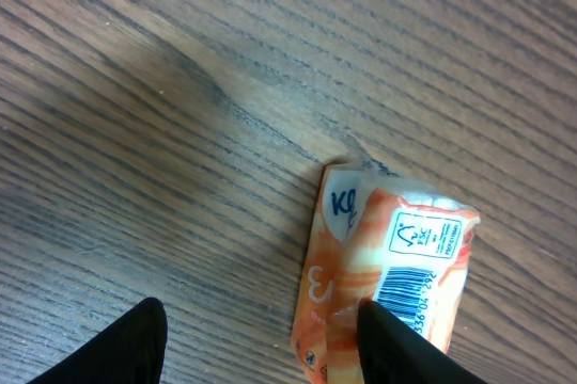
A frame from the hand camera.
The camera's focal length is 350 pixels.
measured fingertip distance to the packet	3.9 cm.
